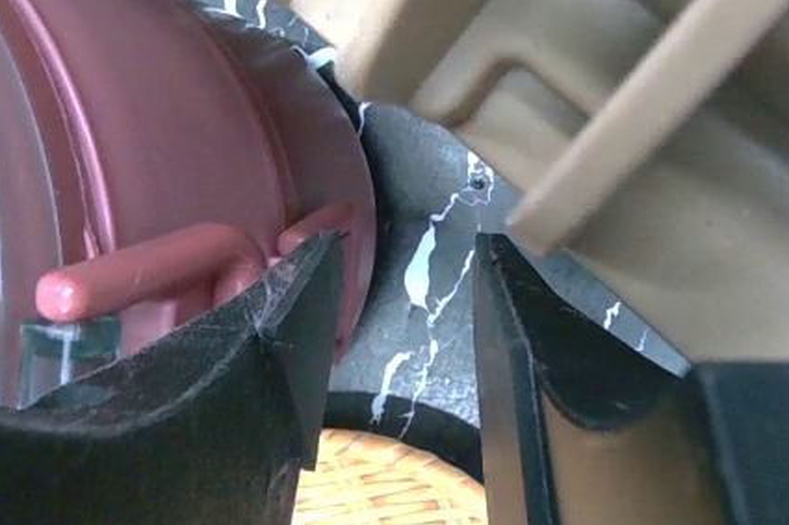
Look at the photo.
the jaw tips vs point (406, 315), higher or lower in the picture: Higher.
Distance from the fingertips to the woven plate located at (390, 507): 5.5 inches.
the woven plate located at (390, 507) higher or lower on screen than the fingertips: Lower.
